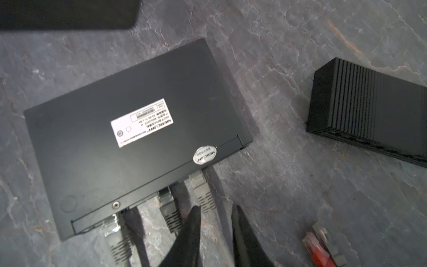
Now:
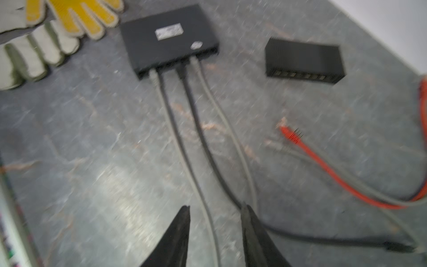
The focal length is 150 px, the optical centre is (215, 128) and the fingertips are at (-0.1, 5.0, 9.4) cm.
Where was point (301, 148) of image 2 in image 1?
out of view
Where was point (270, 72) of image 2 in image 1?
[317, 129]
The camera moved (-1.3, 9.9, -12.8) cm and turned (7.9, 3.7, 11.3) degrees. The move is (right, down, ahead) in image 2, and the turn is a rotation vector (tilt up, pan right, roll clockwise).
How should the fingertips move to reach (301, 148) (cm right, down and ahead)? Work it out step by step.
In image 1: out of view, so can't triangulate
Depth by eye ≈ 25.3 cm
Right of the camera ≈ 14.5 cm
Down from the camera ≈ 3.1 cm
From the fingertips = (right, down, depth) - fingertips = (14.5, 3.1, 25.3) - (-0.1, 5.0, 9.4) = (14.6, -1.9, 15.9) cm
Between the fingers? no
